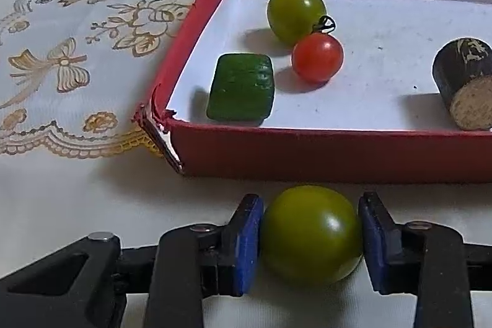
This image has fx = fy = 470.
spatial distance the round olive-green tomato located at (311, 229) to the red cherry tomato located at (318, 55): 0.118 m.
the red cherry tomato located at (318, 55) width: 0.027 m.
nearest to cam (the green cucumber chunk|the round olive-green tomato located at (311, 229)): The round olive-green tomato.
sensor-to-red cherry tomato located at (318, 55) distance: 0.233 m.
